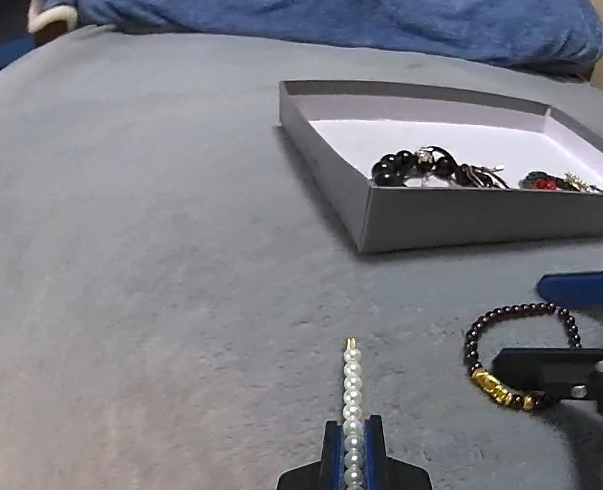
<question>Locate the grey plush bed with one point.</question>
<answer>(78, 322)</answer>
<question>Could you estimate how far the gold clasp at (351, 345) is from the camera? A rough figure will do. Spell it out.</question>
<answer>One hundred fifty millimetres.</answer>
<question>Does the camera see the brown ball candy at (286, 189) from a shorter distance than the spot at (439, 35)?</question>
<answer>Not visible.</answer>
